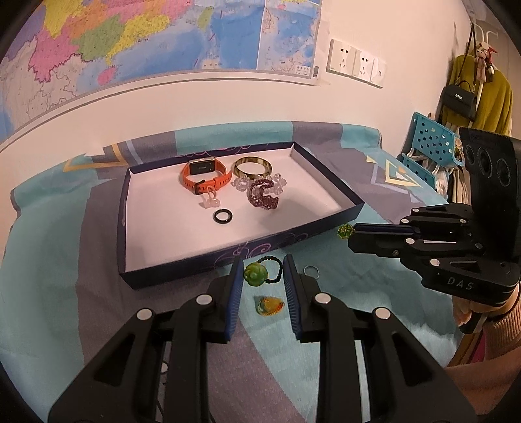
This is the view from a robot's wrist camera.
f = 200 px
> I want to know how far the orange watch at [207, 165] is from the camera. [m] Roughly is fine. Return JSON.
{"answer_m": 0.30}
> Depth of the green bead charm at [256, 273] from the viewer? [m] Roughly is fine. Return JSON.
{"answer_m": 0.12}
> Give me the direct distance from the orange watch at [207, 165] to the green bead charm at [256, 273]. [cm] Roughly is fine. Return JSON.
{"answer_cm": 22}
